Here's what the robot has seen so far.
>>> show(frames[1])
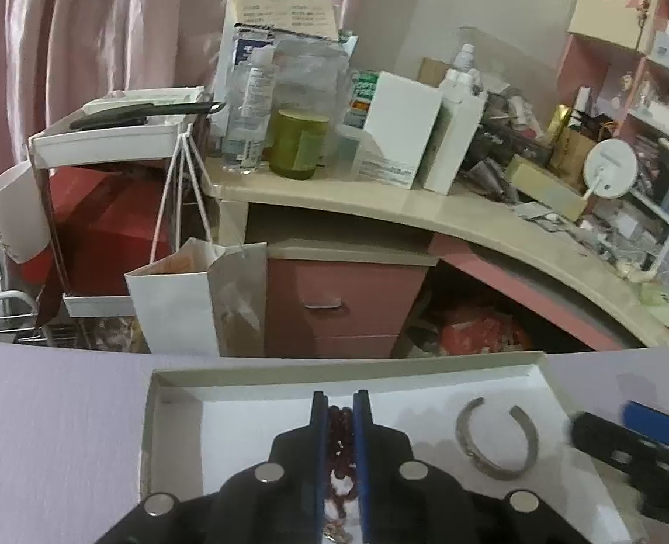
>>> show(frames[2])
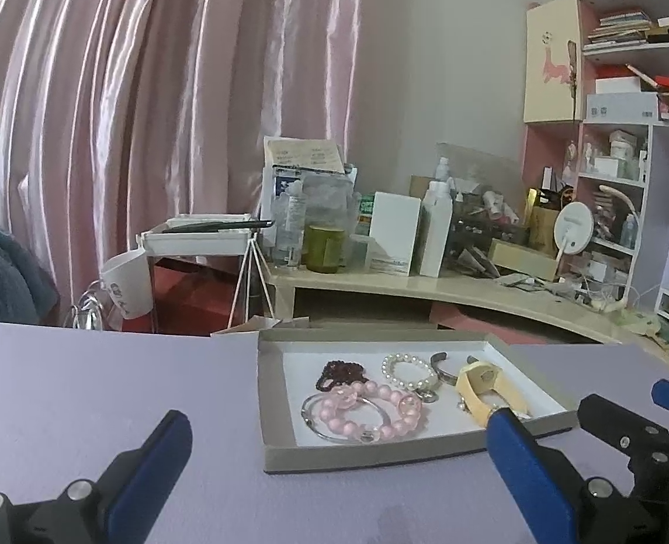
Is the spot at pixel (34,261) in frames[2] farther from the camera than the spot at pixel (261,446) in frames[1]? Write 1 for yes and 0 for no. 1
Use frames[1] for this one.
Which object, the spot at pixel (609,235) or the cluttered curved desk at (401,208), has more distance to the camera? the spot at pixel (609,235)
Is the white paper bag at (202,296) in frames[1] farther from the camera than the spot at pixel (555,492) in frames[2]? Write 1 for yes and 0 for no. 1
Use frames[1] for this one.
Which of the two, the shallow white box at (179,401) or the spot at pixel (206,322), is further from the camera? the spot at pixel (206,322)
